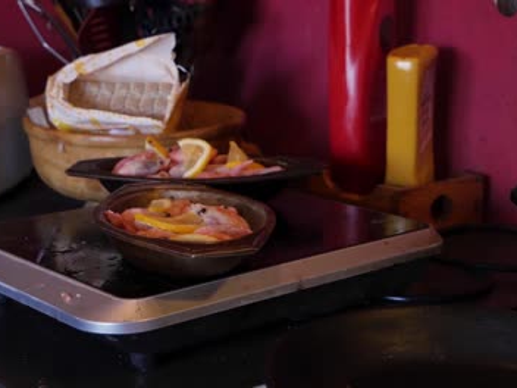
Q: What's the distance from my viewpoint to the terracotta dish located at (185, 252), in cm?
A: Seen from the camera, the terracotta dish located at (185, 252) lies at a depth of 116.6 centimetres.
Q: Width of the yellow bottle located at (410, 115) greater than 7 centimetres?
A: no
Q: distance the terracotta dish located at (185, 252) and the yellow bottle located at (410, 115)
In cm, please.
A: The Euclidean distance from the terracotta dish located at (185, 252) to the yellow bottle located at (410, 115) measures 42.5 centimetres.
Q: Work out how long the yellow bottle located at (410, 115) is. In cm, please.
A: The longest visible dimension of the yellow bottle located at (410, 115) is 14.3 centimetres.
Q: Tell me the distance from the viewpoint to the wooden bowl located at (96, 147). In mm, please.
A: The wooden bowl located at (96, 147) appears at a camera distance of 1568 millimetres.
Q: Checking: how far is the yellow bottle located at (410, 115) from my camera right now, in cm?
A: The depth of the yellow bottle located at (410, 115) is 151.0 centimetres.
